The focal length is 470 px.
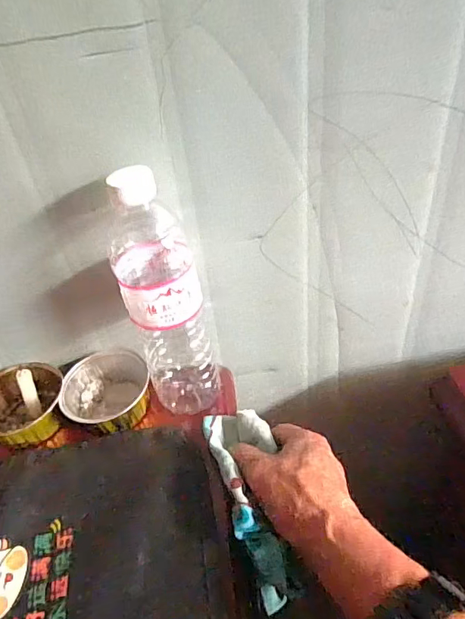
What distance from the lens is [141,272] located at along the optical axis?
15.07 inches

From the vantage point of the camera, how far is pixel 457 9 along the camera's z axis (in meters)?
0.289

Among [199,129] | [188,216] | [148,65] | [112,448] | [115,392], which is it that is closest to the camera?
[148,65]

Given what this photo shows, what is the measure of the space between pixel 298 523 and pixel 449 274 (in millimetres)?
259

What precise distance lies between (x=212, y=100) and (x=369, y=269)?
19.7 cm

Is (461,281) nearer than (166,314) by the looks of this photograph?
No

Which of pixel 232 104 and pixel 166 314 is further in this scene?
pixel 166 314

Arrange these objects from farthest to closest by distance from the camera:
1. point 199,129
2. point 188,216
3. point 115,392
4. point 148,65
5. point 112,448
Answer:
point 115,392 → point 112,448 → point 188,216 → point 199,129 → point 148,65

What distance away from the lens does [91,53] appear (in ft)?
0.943

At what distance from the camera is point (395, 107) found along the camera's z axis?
32.6 centimetres

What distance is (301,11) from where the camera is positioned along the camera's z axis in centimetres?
28.2

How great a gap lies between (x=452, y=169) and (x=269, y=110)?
150 millimetres

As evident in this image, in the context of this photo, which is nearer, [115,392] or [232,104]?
[232,104]

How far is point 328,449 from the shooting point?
1.183ft

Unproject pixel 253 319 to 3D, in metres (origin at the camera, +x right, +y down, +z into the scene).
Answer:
(0.020, 0.010, 0.452)

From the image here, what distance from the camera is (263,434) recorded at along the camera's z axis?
383mm

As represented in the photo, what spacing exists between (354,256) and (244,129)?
145 mm

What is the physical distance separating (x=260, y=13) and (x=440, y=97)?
0.135 meters

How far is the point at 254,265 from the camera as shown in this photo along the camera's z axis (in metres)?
0.405

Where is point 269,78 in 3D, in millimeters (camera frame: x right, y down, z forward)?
(24, -150, 307)

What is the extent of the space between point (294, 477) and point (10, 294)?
0.277m

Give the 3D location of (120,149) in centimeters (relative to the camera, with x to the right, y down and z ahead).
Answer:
(-7.7, -11.1, 32.9)

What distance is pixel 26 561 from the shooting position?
0.348 m
